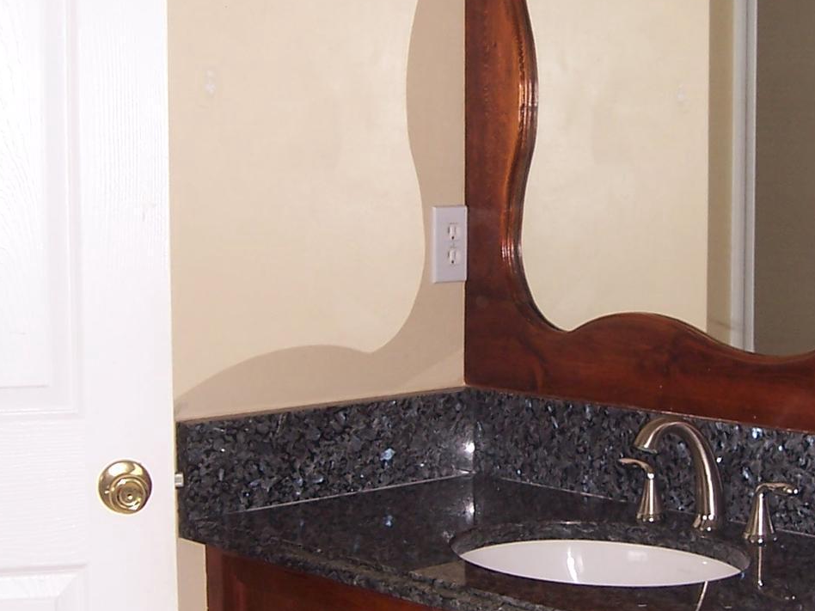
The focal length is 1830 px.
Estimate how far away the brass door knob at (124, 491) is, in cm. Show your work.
Endpoints: (124, 459), (124, 515)
Actual size ≈ 6.6 cm
Apparent size = 515 − 459 = 56 px
Depth = focal length × actual size ÷ apparent size = 1830 × 6.6 ÷ 56 = 215.7 cm
